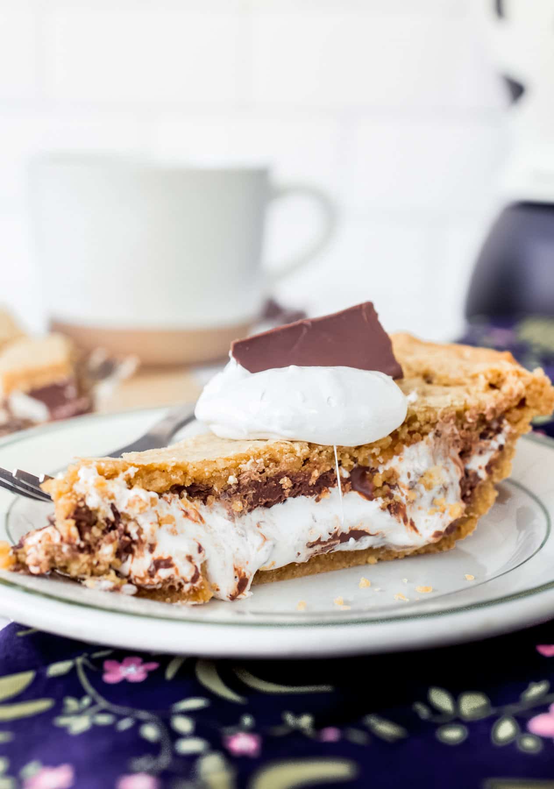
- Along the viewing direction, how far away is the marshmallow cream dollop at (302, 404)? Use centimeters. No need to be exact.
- It's about 34 cm away.
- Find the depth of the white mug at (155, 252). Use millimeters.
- It's roughly 500 mm from the lens.
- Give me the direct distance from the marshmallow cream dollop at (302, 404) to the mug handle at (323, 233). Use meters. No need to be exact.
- About 0.22 m.
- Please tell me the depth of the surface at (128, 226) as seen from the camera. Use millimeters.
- About 496 mm.
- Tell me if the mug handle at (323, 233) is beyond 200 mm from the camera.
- Yes.
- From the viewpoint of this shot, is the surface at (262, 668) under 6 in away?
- No.
